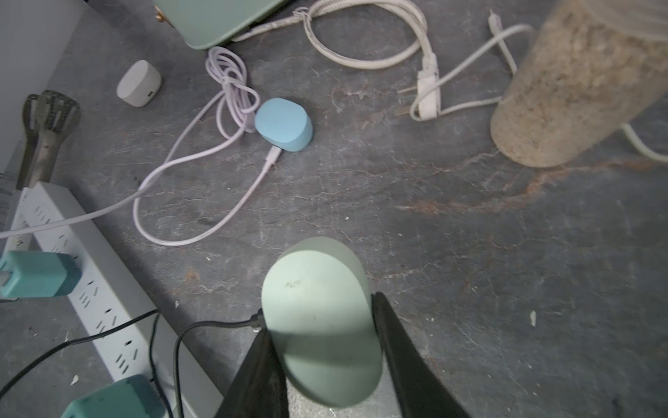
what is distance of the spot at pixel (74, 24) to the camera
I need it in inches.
19.3
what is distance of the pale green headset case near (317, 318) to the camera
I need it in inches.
3.1
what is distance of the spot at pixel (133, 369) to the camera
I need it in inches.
7.7
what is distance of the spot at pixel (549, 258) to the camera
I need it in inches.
7.5
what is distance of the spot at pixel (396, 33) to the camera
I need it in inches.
10.4
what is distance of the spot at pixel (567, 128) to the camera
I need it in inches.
5.7
